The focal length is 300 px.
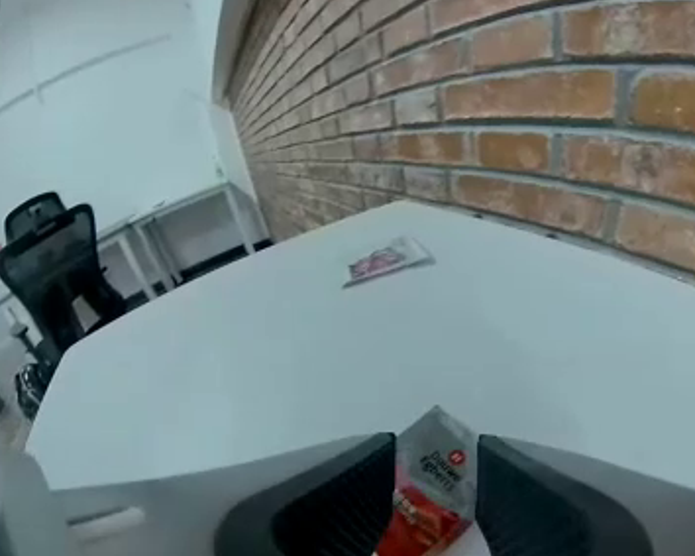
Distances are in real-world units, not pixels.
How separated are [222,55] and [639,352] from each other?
6.275ft

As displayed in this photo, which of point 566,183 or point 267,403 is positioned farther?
point 566,183

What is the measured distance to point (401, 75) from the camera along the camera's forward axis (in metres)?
0.409

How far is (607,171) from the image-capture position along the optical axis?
0.193 m

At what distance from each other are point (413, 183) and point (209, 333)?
0.382 metres

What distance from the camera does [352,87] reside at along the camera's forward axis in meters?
0.554

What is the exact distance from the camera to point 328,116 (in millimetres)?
702

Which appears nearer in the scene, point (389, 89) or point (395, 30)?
point (395, 30)

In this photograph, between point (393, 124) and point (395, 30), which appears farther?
point (393, 124)

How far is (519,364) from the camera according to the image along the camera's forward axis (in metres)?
0.154

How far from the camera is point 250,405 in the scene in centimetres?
19.7

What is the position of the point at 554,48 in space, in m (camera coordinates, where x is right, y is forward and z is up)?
(0.173, 0.193, 0.223)

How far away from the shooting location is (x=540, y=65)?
0.213m

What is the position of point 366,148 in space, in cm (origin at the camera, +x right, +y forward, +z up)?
(2.9, 59.5, 26.6)

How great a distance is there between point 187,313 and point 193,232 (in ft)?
8.668

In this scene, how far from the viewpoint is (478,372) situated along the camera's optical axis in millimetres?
160

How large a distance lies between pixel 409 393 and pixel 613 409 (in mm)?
117
